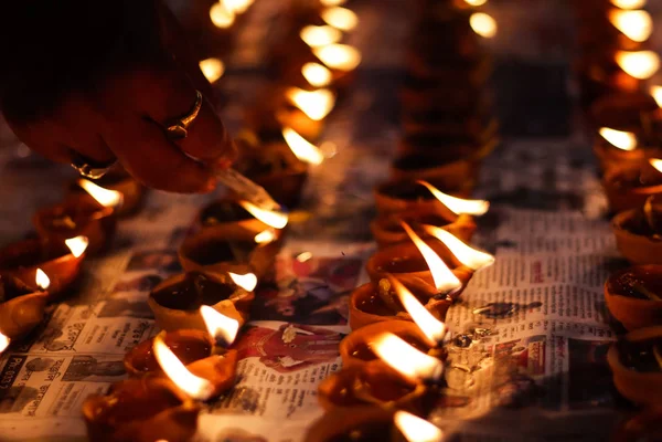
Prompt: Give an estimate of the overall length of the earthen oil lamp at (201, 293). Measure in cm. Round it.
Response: 6

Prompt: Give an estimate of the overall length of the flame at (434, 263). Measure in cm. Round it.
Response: 5

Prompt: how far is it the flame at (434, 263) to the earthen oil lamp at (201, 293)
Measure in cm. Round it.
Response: 14

